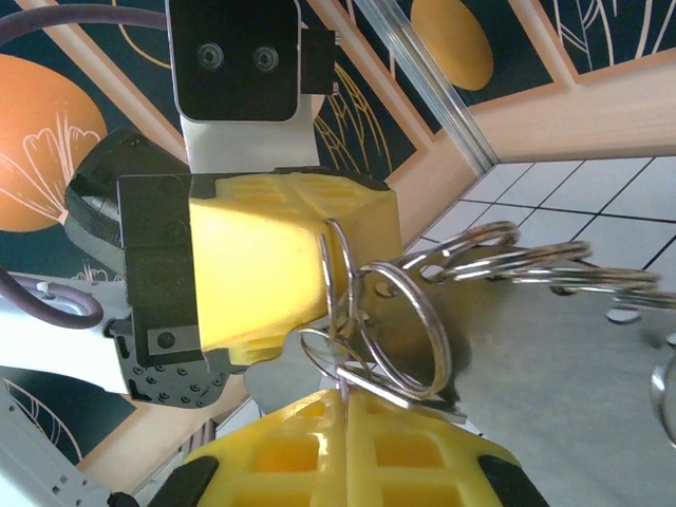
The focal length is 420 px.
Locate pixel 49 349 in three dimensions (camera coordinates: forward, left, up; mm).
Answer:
(253, 177, -56)

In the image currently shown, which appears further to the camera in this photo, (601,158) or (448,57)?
(448,57)

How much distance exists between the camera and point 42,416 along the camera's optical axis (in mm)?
708

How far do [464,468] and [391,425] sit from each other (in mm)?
16

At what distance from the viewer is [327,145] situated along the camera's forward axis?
0.75 m

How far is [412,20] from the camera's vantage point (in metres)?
0.70

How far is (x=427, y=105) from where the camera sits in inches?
30.73

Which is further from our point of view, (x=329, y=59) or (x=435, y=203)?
(x=435, y=203)

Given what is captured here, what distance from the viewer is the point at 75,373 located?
0.26 m

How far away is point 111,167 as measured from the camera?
20.3 centimetres

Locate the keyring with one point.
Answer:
(444,343)

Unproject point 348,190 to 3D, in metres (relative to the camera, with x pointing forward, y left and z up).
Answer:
(0.105, -0.003, 0.017)

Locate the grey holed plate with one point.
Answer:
(550,370)

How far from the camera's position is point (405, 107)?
0.77 meters

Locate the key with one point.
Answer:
(407, 397)

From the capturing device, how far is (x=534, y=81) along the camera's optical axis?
58.3cm

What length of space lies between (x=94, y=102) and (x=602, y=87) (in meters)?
0.72

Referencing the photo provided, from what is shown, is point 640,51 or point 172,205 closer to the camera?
point 172,205

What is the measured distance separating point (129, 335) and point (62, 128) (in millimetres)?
563

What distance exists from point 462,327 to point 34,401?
850 millimetres
